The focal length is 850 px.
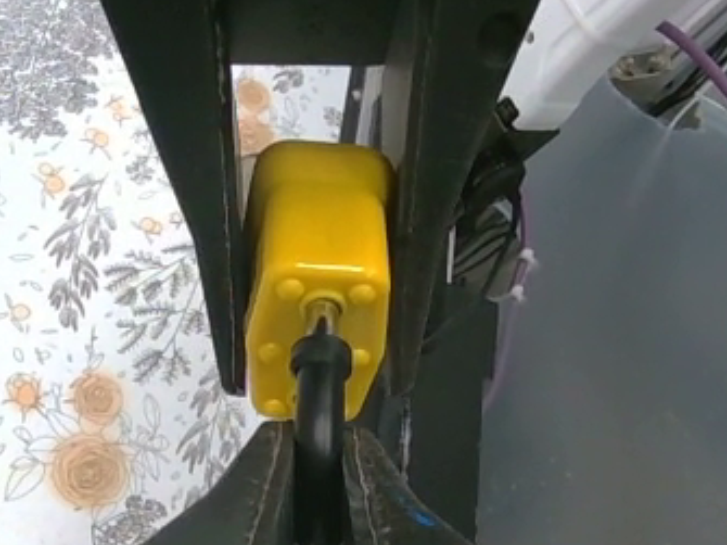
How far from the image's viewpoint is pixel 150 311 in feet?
1.641

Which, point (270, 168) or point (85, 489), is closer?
point (270, 168)

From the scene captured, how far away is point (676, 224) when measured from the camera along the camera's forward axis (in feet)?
2.533

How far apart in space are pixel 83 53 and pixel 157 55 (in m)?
0.465

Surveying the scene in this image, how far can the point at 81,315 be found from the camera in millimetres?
479

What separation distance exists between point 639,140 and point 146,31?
73.2 cm

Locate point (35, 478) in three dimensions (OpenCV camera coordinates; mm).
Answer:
(-169, 106, 424)

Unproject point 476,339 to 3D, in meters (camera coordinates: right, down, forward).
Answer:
(0.079, 0.048, 0.602)

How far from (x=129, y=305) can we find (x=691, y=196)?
1.779 feet

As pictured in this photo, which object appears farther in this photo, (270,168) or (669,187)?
(669,187)

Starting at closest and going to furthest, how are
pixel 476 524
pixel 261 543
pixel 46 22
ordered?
pixel 261 543
pixel 476 524
pixel 46 22

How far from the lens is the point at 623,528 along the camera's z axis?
1.921ft

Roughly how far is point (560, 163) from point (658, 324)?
0.157m

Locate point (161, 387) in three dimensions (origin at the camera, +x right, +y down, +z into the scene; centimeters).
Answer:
(-11.6, 6.6, 48.0)

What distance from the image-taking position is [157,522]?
442mm

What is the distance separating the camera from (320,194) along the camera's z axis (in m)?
0.161

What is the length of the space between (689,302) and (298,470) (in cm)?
66.5

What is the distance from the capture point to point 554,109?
0.502 meters

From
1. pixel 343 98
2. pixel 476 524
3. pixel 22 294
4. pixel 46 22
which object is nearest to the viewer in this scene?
pixel 22 294

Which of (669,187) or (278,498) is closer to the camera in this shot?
(278,498)

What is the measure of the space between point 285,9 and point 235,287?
5.9 cm

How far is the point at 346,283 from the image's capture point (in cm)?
15.1

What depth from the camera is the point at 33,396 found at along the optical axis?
0.445 metres
